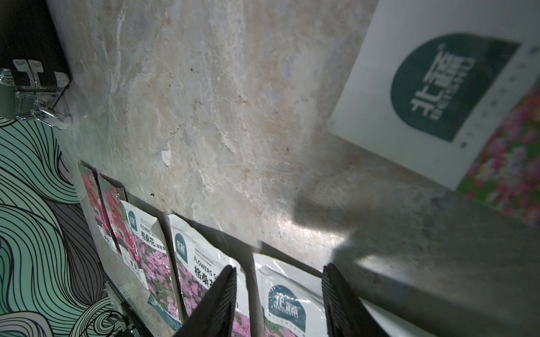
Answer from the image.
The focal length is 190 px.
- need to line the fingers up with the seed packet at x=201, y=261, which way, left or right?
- left
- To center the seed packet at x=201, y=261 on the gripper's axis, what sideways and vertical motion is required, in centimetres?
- left by 6.3cm, down by 5.2cm
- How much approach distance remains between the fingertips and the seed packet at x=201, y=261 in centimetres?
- 4.8cm
